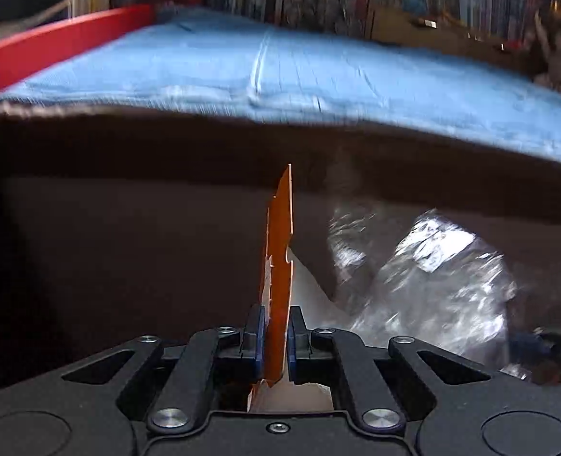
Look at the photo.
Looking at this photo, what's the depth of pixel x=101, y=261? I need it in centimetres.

Roughly 37.4 centimetres from the viewpoint.

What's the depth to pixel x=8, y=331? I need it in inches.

About 15.0 inches.

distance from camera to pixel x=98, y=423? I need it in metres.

Roughly 0.054 metres.

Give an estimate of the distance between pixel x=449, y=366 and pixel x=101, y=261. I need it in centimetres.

Best guess: 38.3 centimetres.

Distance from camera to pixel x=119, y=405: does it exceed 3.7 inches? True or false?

False.

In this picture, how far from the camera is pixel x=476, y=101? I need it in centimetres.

I'd say 39.2 centimetres.

